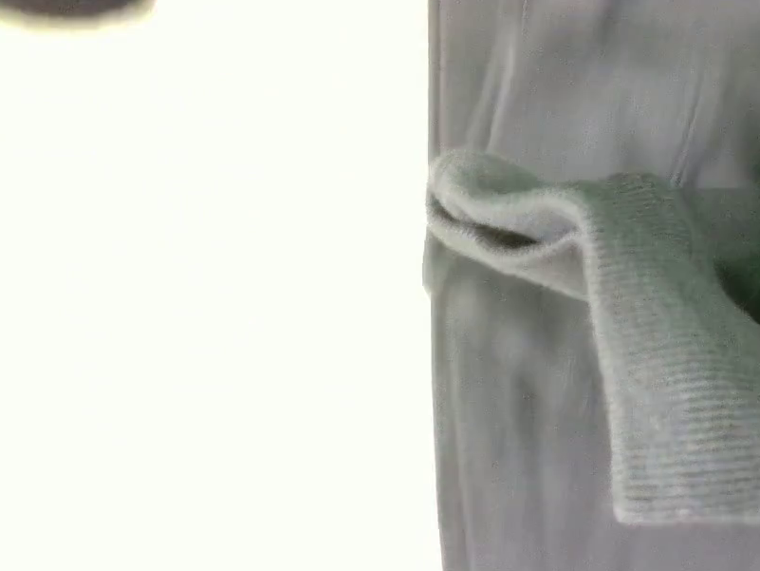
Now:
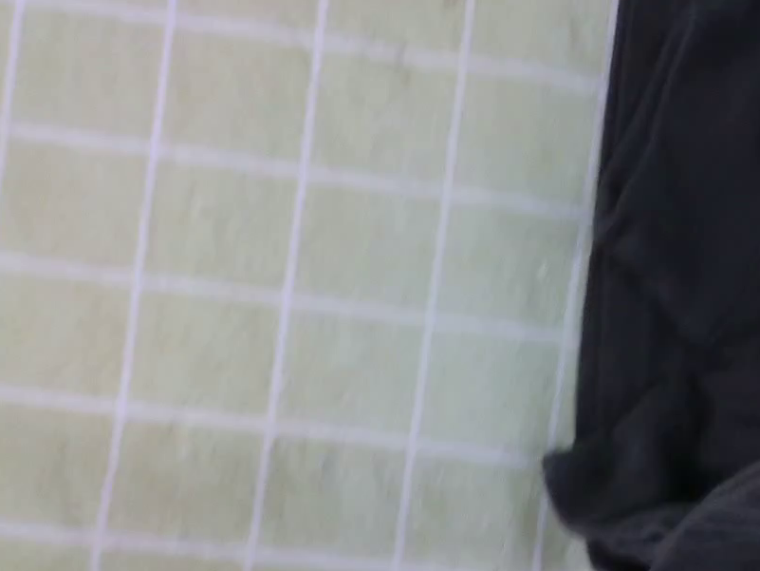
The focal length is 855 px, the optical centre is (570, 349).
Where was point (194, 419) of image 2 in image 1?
out of view
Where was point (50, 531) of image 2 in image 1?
out of view
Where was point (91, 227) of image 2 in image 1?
out of view
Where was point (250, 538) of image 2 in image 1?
out of view
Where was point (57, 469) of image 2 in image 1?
out of view
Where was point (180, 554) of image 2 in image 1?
out of view
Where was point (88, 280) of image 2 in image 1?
out of view
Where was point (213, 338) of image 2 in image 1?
out of view
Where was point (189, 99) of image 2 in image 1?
out of view
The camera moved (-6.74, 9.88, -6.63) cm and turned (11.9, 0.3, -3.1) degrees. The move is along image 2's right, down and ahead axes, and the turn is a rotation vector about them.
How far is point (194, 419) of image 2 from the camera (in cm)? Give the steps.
Same point in image 1: out of view, so can't triangulate
Estimated depth ≈ 28.6 cm
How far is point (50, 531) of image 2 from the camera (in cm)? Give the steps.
Same point in image 1: out of view, so can't triangulate
Estimated depth ≈ 28.3 cm
